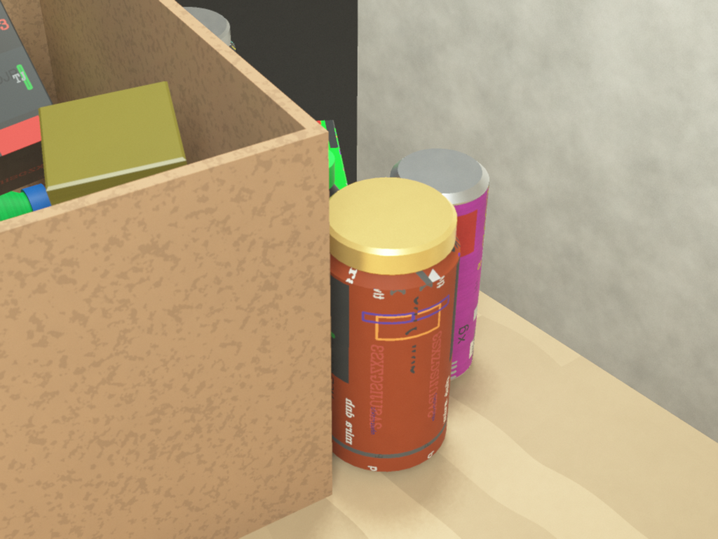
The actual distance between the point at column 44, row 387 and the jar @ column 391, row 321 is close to 16.6 cm.
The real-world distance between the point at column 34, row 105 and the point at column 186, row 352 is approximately 16.2 cm.
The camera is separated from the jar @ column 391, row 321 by 52.4 cm.
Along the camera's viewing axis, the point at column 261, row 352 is 49.6 cm out.
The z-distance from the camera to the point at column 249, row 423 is 51.7 cm.
